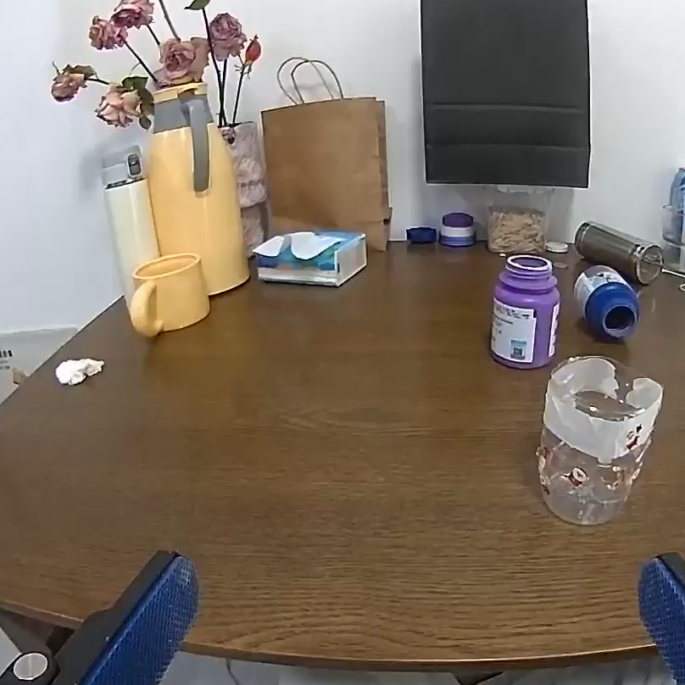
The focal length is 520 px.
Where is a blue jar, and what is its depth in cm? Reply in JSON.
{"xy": [607, 299], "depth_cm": 51.7}
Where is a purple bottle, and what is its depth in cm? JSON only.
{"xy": [525, 312], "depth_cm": 45.8}
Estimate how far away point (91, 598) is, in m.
0.266
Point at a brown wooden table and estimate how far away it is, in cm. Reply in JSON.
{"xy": [293, 476], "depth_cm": 36.8}
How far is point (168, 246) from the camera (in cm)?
63.7
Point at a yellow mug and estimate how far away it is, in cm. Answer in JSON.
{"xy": [170, 293], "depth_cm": 57.5}
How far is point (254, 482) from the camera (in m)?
0.361
